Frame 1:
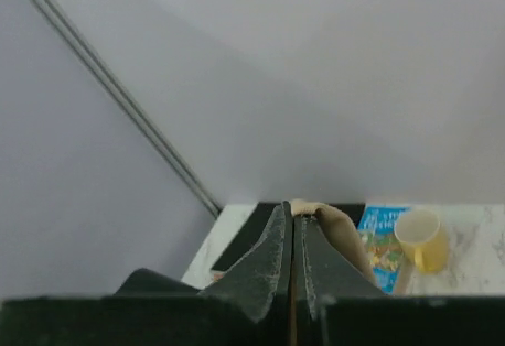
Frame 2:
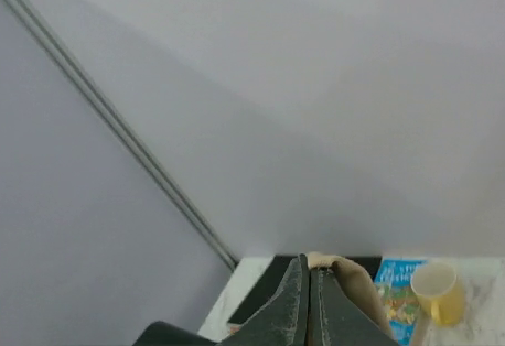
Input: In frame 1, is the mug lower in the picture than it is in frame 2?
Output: no
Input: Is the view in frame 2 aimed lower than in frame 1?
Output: no
